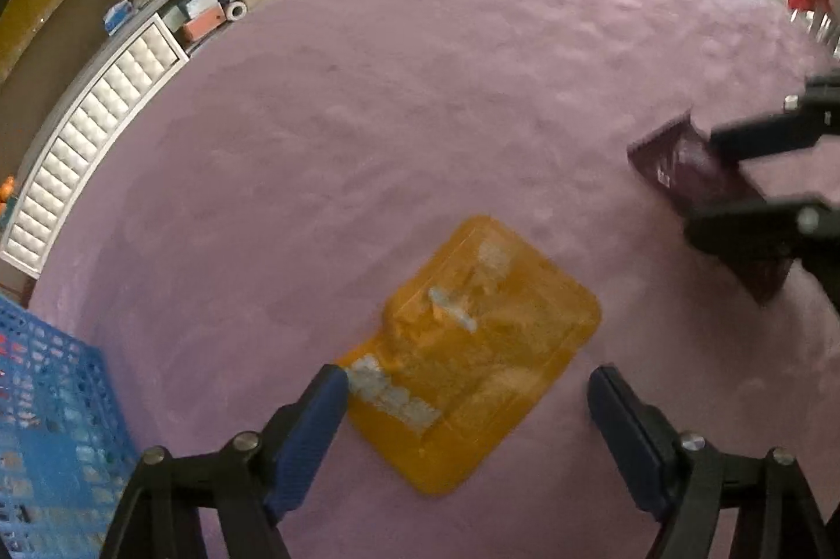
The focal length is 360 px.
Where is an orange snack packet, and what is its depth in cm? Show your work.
Position in the image: (489, 335)
Edges: (394, 293), (528, 413)
Size in the image = sqrt((528 - 394)^2 + (413 - 293)^2) = 180 px
Real size ≈ 6.5 cm
Depth = focal length * real size / size in the image = 360 * 6.5 / 180 = 13.0 cm
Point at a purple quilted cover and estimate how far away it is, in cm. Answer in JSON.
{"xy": [460, 85], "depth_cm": 16.8}
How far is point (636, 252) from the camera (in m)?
0.130
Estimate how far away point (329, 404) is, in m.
0.098
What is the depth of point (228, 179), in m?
0.162
